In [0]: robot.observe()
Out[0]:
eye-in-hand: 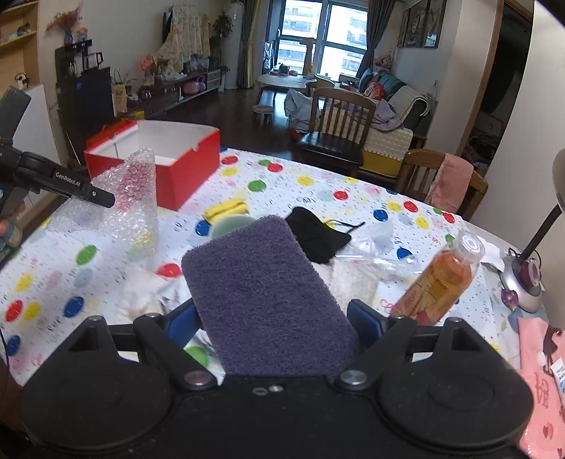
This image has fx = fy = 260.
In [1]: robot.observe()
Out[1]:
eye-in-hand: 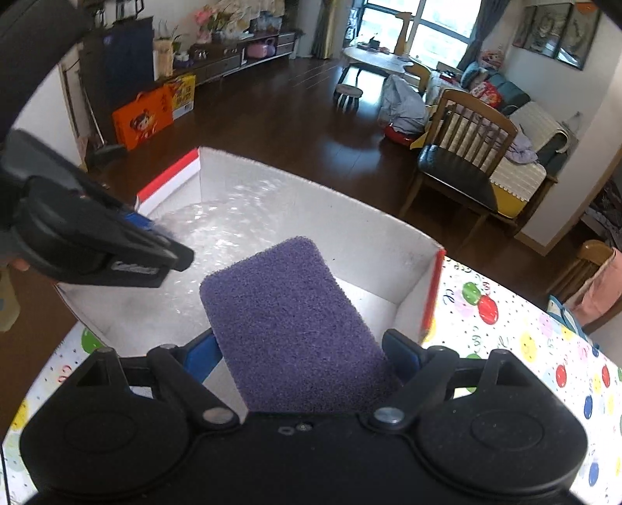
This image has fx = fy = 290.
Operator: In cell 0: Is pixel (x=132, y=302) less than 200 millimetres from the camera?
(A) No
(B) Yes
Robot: (A)
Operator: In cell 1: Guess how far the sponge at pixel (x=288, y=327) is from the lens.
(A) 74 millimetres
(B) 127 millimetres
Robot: (B)
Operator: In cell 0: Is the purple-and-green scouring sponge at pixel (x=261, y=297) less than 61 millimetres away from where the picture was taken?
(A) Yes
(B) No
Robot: (B)
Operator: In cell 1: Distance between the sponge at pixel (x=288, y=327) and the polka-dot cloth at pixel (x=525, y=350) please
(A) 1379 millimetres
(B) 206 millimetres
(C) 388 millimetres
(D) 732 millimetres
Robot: (C)
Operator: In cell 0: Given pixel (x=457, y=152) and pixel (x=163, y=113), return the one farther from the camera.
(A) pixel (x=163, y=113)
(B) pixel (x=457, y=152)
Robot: (A)
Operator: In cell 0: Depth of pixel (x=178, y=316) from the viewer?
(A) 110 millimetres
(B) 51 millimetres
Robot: (A)
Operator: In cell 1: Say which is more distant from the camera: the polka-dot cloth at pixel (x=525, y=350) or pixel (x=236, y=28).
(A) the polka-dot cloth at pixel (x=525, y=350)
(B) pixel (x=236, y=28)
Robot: (B)
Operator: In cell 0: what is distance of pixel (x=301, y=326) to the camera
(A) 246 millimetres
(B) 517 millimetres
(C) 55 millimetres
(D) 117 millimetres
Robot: (D)
